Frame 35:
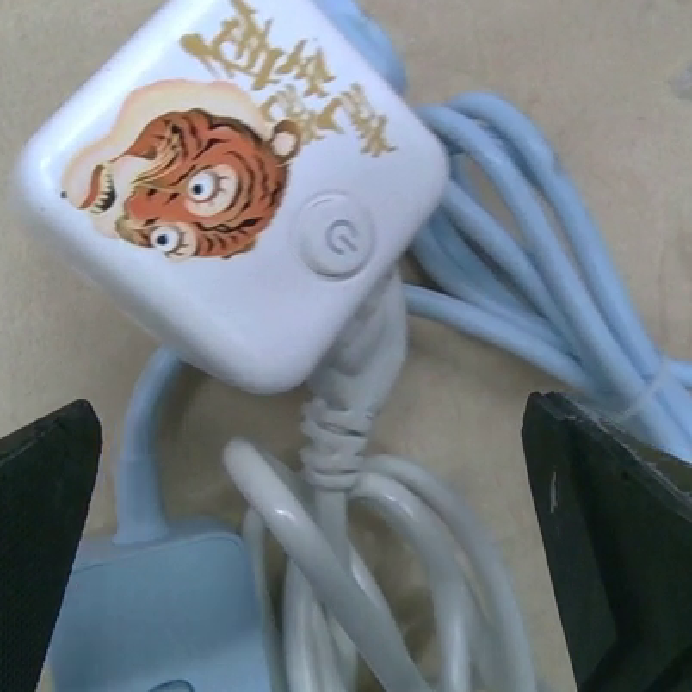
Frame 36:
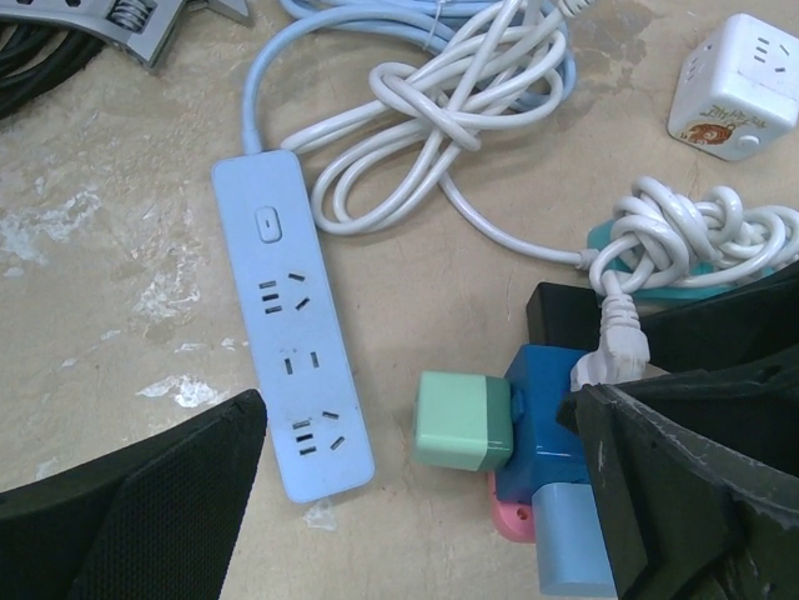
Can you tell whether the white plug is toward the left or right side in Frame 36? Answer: right
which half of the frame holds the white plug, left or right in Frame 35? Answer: left
